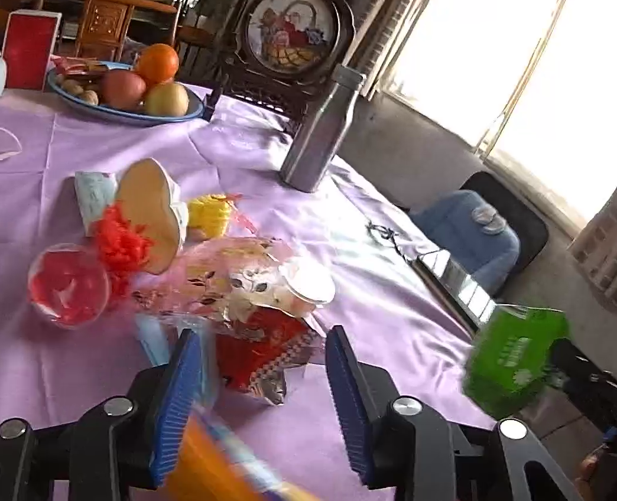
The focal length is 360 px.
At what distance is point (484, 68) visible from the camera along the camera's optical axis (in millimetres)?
1199

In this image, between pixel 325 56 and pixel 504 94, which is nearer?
pixel 325 56

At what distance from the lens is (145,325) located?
214mm

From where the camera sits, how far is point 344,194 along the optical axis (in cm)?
66.1

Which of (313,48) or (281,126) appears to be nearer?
(313,48)

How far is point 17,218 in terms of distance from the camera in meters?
0.248

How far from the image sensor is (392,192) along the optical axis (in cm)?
155.1

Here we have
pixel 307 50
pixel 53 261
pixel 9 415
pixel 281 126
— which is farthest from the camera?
pixel 281 126

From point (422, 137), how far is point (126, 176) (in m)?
1.413

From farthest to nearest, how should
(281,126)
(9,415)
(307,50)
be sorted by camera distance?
(281,126) → (307,50) → (9,415)

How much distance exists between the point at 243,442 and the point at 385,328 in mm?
218

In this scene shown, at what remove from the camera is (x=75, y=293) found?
199 mm

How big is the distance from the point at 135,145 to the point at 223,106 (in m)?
0.401

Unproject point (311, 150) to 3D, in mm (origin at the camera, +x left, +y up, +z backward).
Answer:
(-6, 158, -561)

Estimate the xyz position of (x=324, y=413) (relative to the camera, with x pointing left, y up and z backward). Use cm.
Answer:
(-1.4, -12.2, -25.6)

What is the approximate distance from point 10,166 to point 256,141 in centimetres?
46.8

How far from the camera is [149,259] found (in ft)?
0.808

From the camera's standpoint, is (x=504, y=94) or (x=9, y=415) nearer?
(x=9, y=415)

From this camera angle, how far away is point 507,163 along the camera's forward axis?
1162mm

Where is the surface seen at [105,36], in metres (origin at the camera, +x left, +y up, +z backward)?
(0.691, 0.763, -0.972)

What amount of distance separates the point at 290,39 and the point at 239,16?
0.386 ft

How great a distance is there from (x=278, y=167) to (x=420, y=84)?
115.1 centimetres

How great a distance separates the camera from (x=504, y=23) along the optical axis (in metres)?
1.100
